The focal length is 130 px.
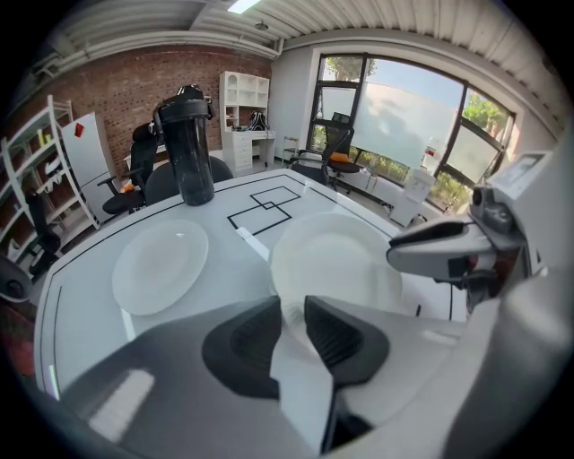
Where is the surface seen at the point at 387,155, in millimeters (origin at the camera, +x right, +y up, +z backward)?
(1716, 1345, -1972)

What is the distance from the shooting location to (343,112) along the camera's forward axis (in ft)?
6.780

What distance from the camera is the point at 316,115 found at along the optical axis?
94.29 inches

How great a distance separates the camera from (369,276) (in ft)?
0.437

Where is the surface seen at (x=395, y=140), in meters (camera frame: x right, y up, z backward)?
(1.780, 1.549, -1.746)

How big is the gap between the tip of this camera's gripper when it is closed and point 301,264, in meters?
0.025

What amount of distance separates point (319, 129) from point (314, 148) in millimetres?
462

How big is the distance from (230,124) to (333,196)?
10.303 feet

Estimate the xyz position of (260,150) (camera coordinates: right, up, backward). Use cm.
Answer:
(-79.9, 202.6, -310.5)

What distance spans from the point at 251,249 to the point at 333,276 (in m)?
0.114

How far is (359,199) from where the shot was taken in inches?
85.28

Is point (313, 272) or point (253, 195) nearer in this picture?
point (313, 272)

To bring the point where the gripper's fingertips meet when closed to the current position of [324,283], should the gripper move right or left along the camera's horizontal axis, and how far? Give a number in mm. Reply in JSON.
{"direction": "right", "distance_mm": 23}

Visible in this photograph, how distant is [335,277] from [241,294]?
103 millimetres

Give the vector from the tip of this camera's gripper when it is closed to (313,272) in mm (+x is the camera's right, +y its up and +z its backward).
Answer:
(12, 12, -15)

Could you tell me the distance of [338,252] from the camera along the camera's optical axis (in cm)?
13.7

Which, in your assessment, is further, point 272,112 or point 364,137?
point 272,112

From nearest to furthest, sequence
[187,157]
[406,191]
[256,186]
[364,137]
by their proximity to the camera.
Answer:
[187,157] < [256,186] < [406,191] < [364,137]

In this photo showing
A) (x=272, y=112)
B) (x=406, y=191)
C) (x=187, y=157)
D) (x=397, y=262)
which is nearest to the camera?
(x=397, y=262)

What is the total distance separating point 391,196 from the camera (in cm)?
196.7

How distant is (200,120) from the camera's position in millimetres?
157

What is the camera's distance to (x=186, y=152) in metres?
0.169

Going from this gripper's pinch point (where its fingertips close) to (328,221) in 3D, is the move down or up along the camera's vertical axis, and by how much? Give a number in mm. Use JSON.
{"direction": "up", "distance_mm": 61}

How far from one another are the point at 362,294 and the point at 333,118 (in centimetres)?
253.6

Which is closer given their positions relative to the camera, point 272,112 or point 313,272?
point 313,272

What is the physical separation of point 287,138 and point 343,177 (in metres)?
1.340

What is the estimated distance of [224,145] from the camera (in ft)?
7.748
